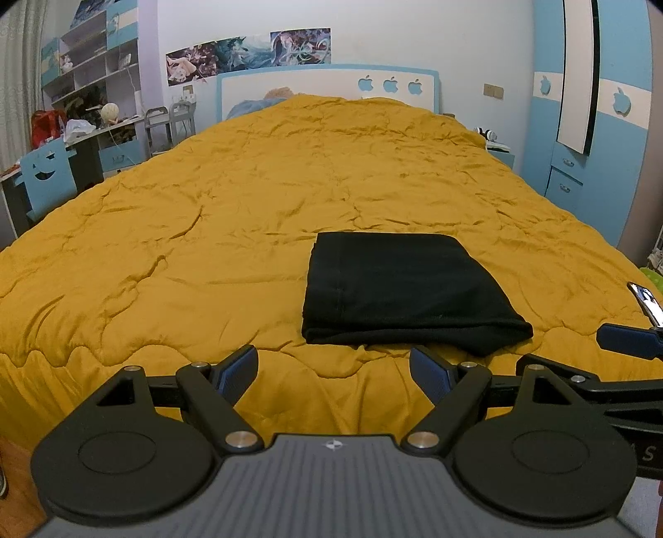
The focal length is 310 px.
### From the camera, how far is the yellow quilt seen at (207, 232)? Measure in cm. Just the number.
56.5

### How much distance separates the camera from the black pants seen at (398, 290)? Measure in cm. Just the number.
32.7

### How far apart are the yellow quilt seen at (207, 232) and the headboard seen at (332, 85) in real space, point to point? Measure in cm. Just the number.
186.8

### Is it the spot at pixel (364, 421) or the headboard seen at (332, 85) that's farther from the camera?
headboard seen at (332, 85)

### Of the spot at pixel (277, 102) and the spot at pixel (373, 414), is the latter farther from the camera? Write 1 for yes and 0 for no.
0

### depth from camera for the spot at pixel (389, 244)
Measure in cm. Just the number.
42.7

